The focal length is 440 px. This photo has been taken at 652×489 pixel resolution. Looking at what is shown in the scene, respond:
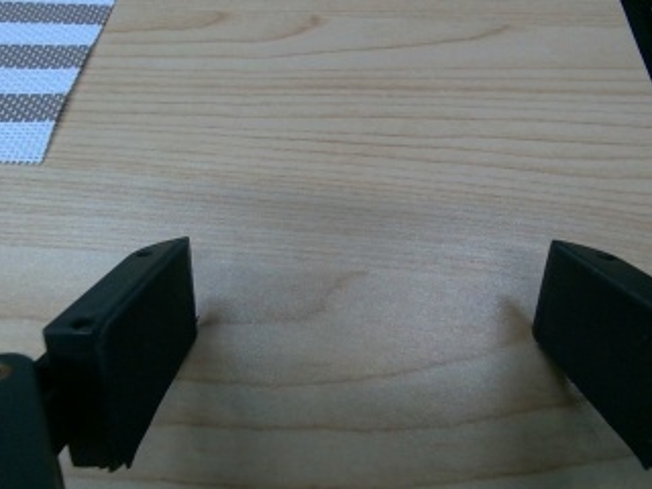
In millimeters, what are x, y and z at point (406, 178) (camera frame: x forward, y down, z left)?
(129, -19, -23)

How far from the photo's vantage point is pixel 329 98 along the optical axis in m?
0.14

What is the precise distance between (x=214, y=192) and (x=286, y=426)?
6.6 cm

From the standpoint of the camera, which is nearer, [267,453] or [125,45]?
[267,453]

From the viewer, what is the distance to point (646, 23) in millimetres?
961

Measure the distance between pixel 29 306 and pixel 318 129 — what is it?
0.09m

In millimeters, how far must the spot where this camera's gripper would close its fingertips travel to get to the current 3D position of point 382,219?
20

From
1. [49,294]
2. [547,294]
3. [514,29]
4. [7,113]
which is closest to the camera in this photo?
[547,294]

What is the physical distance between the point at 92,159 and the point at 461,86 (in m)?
0.12

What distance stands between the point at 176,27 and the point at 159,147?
56 millimetres

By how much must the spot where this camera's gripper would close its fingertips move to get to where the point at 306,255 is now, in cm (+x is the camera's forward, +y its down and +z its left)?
(0.4, -0.6, 1.3)

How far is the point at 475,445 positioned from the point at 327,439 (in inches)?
1.27

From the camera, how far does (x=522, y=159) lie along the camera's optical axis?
0.13 meters

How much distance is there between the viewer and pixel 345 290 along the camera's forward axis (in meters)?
0.11

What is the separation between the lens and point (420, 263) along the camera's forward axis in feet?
0.38

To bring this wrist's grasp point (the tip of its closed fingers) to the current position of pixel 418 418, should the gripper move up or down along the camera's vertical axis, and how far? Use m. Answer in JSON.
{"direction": "down", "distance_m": 0.030}

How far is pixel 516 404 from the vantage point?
100 mm

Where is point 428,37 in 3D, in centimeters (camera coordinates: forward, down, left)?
(15.8, -7.4, -3.7)

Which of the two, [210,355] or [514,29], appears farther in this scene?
[514,29]

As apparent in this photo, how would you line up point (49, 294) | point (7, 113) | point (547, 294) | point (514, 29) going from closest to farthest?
point (547, 294) < point (49, 294) < point (7, 113) < point (514, 29)

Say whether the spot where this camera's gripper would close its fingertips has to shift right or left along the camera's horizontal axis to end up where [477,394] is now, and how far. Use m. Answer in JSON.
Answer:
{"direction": "right", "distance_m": 0.027}

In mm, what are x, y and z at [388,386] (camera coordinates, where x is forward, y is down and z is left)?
(102, 33, -14)

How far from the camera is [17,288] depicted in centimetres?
11.2

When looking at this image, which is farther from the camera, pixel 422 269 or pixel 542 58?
pixel 542 58

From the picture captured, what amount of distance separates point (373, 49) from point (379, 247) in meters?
0.08

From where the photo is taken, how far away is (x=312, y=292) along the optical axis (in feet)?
0.37

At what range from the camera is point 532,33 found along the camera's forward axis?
0.522 feet
